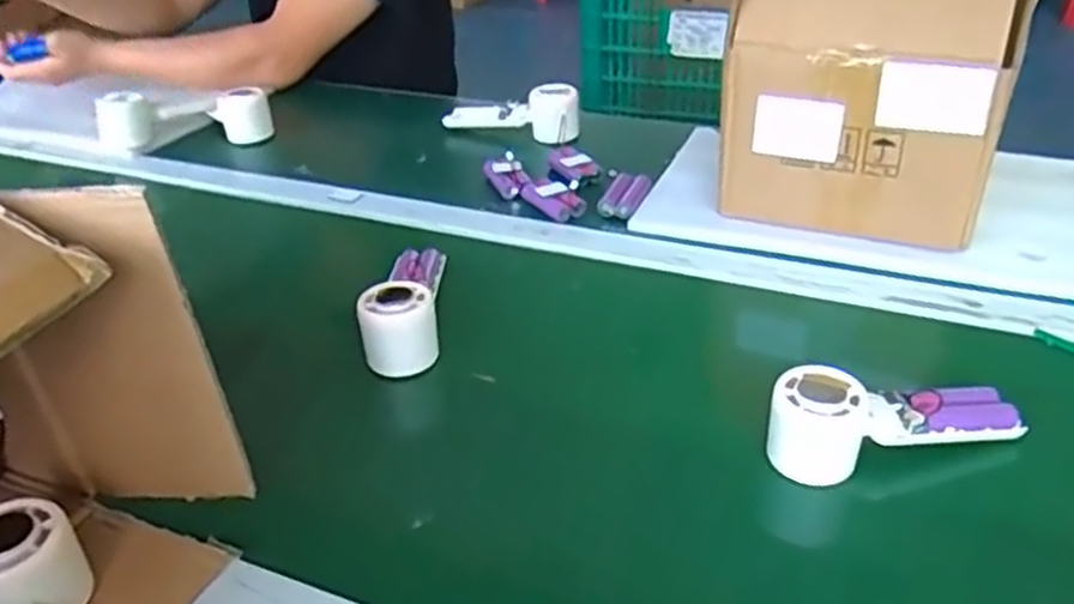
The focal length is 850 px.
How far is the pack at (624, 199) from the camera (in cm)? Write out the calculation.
Edges: (639, 173), (609, 218)
True span ≈ 5.4 cm
Span in pixels = √((639 − 609)² + (218 − 173)²) = 54 px
Distance from the camera = focal length × true span / span in pixels = 850 × 5.4 / 54 = 85.0 cm
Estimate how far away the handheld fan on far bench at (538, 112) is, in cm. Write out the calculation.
Edges: (441, 118), (579, 117)
True span ≈ 16.6 cm
Span in pixels = √((579 − 441)² + (118 − 117)²) = 138 px
Distance from the camera = focal length × true span / span in pixels = 850 × 16.6 / 138 = 102.2 cm
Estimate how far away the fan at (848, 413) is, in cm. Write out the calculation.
Edges: (770, 400), (1027, 433)
True span ≈ 16.4 cm
Span in pixels = √((1027 − 770)² + (433 − 400)²) = 259 px
Distance from the camera = focal length × true span / span in pixels = 850 × 16.4 / 259 = 53.8 cm
